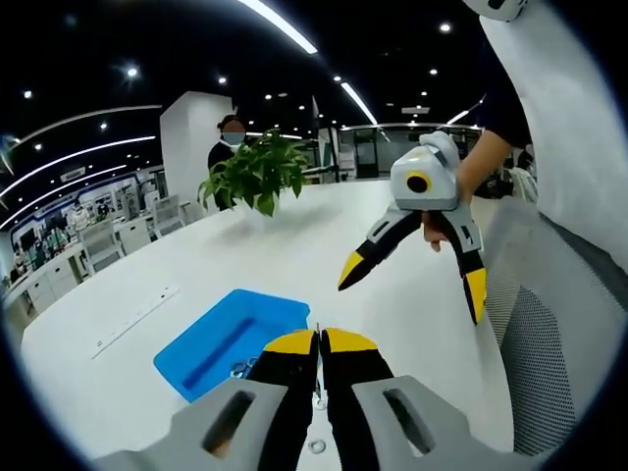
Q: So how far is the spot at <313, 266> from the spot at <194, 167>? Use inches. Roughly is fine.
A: Around 121 inches.
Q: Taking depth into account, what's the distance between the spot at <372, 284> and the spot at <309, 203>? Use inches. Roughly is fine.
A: Around 30 inches.
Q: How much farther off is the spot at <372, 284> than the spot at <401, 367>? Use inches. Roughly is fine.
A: Around 6 inches.
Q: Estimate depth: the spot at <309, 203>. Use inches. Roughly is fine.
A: Around 41 inches.
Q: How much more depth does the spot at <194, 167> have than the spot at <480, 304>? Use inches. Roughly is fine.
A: Around 98 inches.
